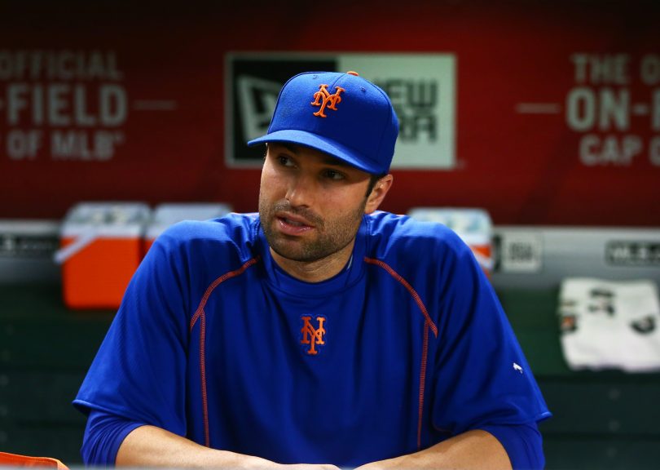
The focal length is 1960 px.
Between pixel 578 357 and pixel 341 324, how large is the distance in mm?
3306

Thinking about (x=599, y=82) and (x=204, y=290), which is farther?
(x=599, y=82)

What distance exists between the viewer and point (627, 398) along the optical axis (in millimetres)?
6426

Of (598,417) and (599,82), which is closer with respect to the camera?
(598,417)

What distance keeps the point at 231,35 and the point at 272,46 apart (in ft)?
0.56

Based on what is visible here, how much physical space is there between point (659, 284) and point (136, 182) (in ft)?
6.94

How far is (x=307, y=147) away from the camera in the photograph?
3.01 metres

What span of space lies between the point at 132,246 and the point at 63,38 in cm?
105

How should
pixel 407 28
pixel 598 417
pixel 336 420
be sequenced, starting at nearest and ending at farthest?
pixel 336 420 → pixel 598 417 → pixel 407 28

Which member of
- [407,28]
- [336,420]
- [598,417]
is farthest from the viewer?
[407,28]

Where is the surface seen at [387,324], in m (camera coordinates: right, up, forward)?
(0.10, -0.15, 3.23)

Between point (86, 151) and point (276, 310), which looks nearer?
point (276, 310)

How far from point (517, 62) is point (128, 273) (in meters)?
1.76

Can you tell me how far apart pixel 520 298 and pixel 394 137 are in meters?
4.40

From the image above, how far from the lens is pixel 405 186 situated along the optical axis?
779cm

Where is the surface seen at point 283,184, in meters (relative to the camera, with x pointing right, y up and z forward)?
(-0.07, 0.08, 3.05)

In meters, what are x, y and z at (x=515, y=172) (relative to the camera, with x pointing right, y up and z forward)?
(0.73, 0.25, 7.75)

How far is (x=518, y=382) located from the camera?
3186 millimetres

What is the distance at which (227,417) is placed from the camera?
3238mm

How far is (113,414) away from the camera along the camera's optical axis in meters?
3.02

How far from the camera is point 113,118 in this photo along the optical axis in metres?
7.79

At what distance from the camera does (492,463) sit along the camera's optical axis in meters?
3.01

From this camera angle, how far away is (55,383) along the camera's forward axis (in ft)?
21.4
